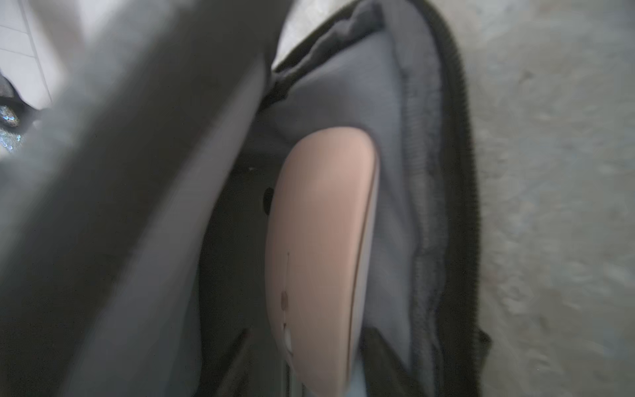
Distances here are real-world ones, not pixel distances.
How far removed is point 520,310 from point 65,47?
0.534m

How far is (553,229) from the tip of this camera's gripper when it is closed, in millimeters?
88

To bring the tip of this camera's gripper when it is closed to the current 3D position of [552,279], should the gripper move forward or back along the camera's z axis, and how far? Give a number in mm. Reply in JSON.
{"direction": "back", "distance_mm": 29}

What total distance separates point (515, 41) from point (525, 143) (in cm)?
3.0

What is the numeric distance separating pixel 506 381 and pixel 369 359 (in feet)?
0.149

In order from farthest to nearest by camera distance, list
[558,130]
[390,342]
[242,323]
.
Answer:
[242,323]
[390,342]
[558,130]

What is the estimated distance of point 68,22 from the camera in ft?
0.979

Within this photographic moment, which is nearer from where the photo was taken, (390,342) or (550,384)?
(550,384)

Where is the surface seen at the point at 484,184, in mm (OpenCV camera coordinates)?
(59, -6, 76)

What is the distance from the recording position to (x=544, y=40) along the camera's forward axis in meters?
0.065

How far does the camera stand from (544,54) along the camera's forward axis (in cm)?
6.5

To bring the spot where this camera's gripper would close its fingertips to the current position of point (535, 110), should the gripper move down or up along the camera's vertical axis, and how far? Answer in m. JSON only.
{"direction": "up", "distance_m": 0.077}

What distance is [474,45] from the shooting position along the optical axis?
75 millimetres

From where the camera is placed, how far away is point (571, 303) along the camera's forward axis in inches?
2.49

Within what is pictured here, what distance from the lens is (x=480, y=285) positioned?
0.258ft

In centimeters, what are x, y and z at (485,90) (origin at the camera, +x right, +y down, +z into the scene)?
(5.8, -3.5, 7.4)

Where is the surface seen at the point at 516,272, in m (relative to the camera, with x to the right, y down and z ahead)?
(0.066, 0.021, 0.072)

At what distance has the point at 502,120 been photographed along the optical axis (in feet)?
0.236

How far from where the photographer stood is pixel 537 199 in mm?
67

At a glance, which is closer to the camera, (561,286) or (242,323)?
(561,286)

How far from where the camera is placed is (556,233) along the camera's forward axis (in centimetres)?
6.5

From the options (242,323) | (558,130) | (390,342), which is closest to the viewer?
(558,130)

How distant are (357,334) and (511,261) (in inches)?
2.43

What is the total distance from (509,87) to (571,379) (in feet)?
0.270

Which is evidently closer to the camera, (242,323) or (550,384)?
(550,384)

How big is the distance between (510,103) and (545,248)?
0.141 ft

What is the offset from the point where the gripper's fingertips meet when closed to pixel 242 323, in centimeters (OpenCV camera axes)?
(-4.8, 2.6, 5.8)
